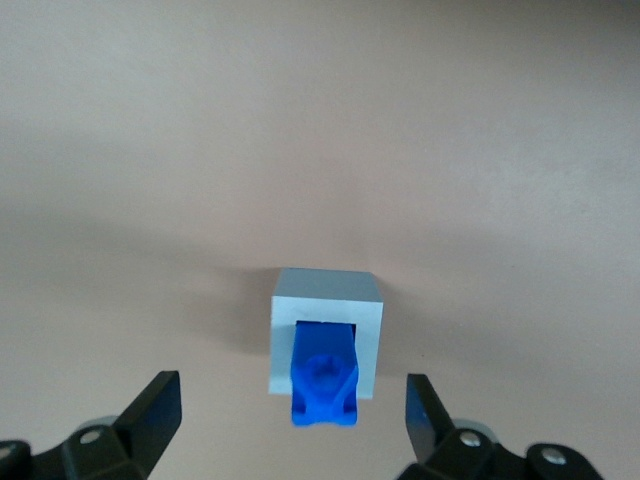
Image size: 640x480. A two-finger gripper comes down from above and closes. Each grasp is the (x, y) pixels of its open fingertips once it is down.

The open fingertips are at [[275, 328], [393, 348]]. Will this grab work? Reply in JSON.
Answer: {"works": false, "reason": "slips"}

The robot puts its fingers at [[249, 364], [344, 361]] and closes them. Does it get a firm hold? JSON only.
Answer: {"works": false, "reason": "finger_hits_object"}

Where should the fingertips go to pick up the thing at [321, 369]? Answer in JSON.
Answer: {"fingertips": [[276, 396], [371, 399]]}

